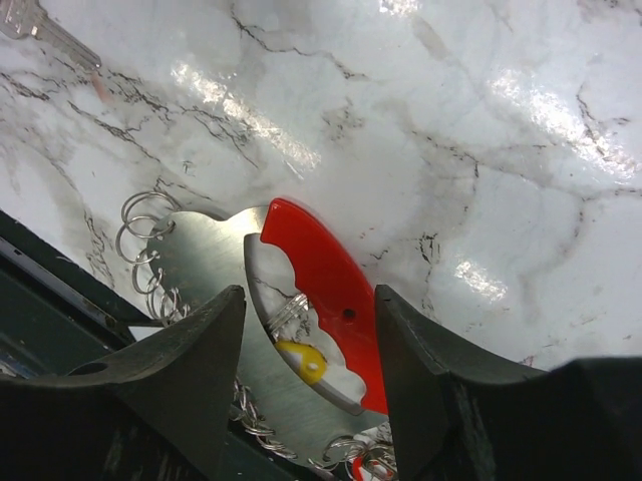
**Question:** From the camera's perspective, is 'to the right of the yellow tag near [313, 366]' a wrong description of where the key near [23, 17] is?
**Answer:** Yes

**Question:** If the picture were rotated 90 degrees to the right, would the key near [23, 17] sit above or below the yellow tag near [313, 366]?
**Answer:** Above

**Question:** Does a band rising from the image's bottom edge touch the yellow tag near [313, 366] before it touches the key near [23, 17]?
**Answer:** Yes

